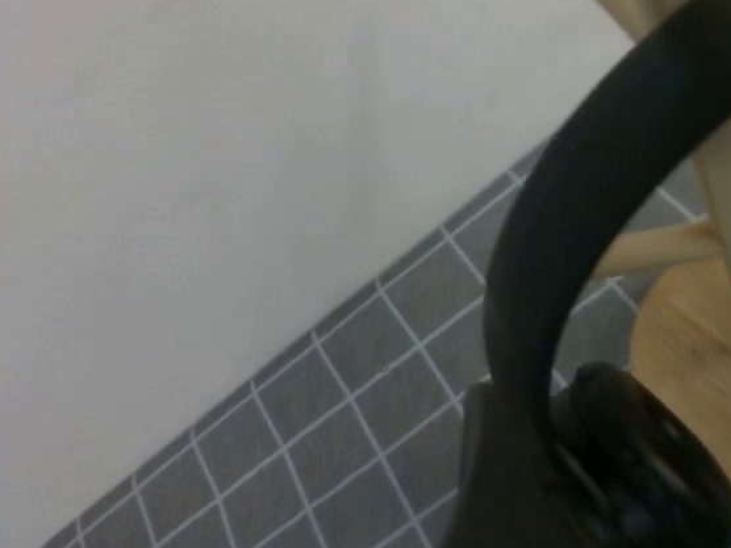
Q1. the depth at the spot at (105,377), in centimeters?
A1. 45.9 cm.

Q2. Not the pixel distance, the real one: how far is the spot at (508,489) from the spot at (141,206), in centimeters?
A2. 33.1 cm.

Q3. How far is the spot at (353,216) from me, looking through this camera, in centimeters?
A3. 45.4 cm.

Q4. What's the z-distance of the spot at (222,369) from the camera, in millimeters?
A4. 498 mm.

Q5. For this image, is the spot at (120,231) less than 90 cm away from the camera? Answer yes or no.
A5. Yes.

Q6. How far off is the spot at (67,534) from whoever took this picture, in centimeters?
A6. 55.3 cm.

